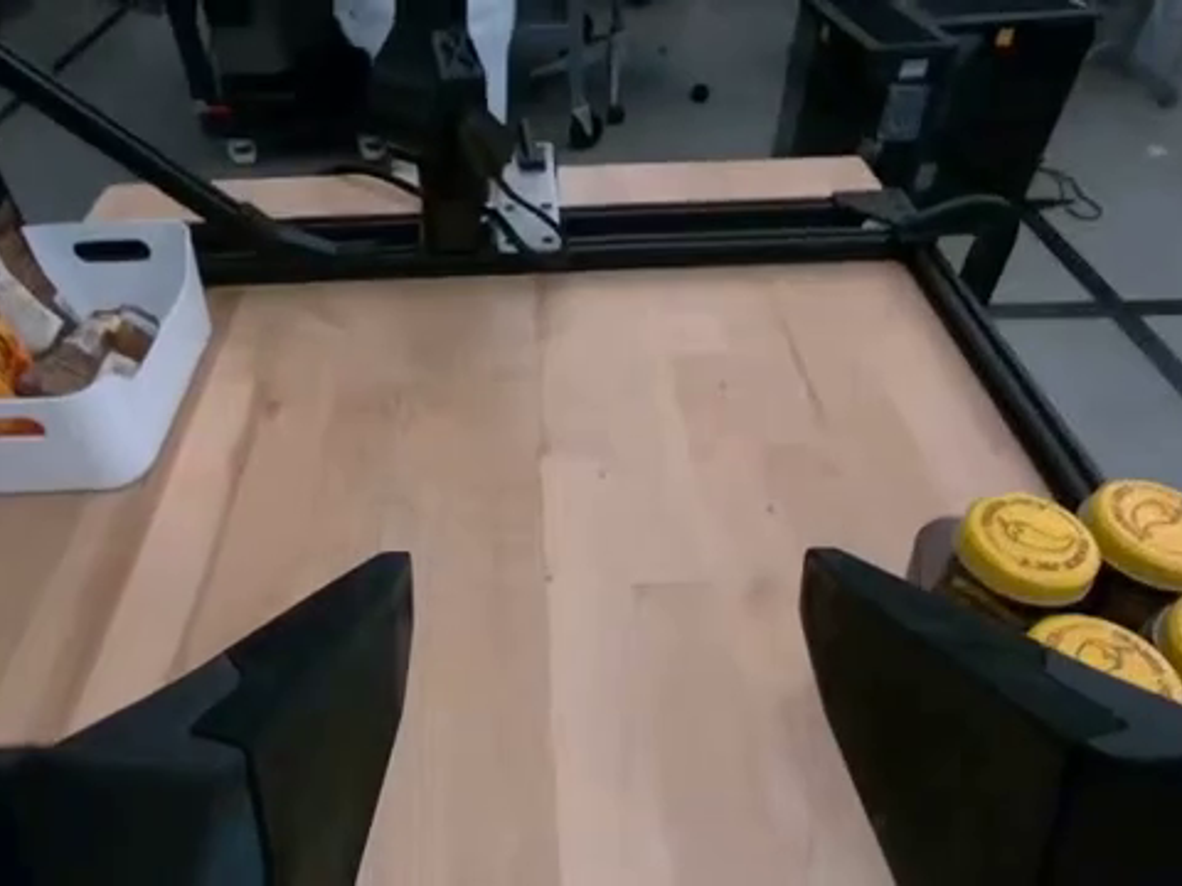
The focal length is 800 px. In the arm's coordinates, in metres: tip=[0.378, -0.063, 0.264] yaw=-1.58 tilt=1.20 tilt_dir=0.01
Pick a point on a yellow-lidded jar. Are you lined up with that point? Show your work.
Yellow-lidded jar: pixel (1023, 567)
Spot straight below the gripper: below the image
Offset right in the image ≈ 0.166 m
Offset up in the image ≈ 0.124 m
Image right, in the arm's axes = (cos(yaw), sin(yaw)) = (cos(-1.58), sin(-1.58)) = (-0.009, -1.000)
Image up, in the arm's axes = (-sin(yaw), cos(yaw)) = (1.000, -0.009)
Move = offset right · image right + offset up · image up = 0.166 · (-0.009, -1.000) + 0.124 · (1.000, -0.009) = (0.123, -0.167) m
New position = tip + move = (0.378, -0.063) + (0.123, -0.167) = (0.501, -0.230) m
Length of the move = √(0.123² + (-0.167)²) = 0.207 m
Lined up (within 0.02 m)? 0.207 ≥ 0.02, so no
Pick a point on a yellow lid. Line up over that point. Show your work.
Yellow lid: pixel (1163, 540)
Spot straight below the gripper: below the image
Offset right in the image ≈ 0.224 m
Offset up in the image ≈ 0.133 m
Image right, in the arm's axes = (cos(yaw), sin(yaw)) = (cos(-1.58), sin(-1.58)) = (-0.009, -1.000)
Image up, in the arm's axes = (-sin(yaw), cos(yaw)) = (1.000, -0.009)
Move = offset right · image right + offset up · image up = 0.224 · (-0.009, -1.000) + 0.133 · (1.000, -0.009) = (0.131, -0.225) m
New position = tip + move = (0.378, -0.063) + (0.131, -0.225) = (0.509, -0.288) m
Length of the move = √(0.131² + (-0.225)²) = 0.260 m
Lined up before the move (within 0.02 m)? 0.260 ≥ 0.02, so no
